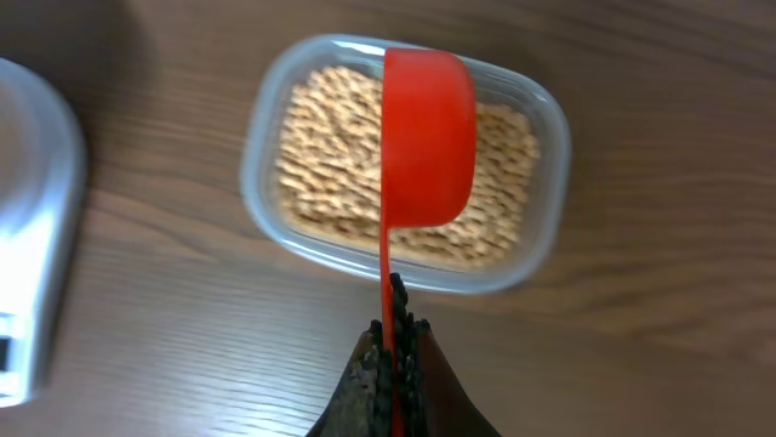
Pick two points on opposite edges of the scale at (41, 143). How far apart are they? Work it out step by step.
Physical size ≈ 19.7 cm
Edge pixels: (43, 80), (43, 373)
Size in the image = 373 - 80 = 293 px
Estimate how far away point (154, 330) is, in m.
0.267
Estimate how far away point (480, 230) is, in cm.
21.5
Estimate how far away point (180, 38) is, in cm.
27.9
